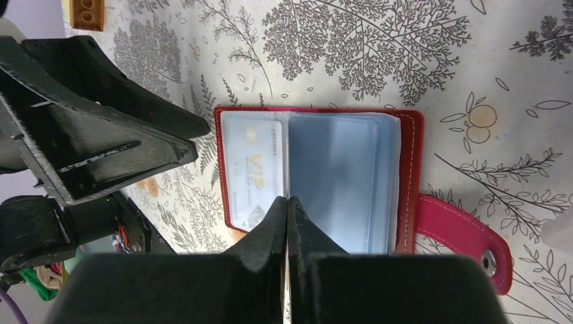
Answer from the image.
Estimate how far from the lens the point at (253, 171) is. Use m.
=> 0.211 m
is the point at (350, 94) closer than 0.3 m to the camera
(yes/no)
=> yes
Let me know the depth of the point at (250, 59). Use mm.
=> 204 mm
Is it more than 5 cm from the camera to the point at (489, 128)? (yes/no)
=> yes
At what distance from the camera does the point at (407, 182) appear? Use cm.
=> 14.5 cm
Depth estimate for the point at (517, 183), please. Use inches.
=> 4.7 in
